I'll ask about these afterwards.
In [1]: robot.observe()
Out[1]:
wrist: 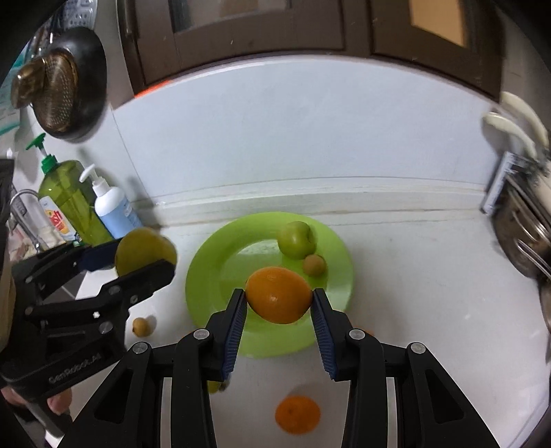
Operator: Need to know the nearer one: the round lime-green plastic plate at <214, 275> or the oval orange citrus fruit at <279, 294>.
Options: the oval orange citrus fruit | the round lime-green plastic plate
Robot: the oval orange citrus fruit
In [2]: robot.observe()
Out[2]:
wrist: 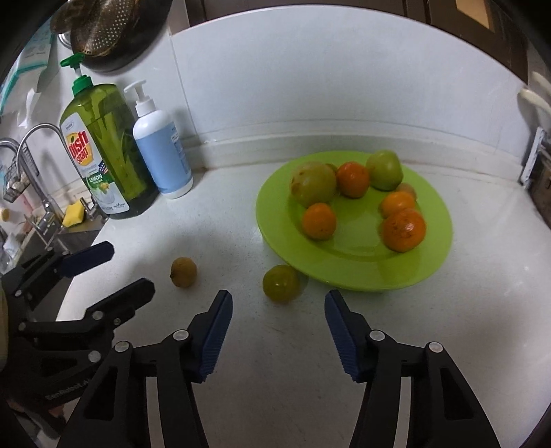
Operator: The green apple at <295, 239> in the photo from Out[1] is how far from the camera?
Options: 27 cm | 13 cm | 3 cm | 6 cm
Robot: 27 cm
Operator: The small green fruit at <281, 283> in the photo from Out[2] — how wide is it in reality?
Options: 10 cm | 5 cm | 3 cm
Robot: 3 cm
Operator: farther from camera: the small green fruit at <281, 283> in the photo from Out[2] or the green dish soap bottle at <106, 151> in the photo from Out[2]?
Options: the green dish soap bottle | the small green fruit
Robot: the green dish soap bottle
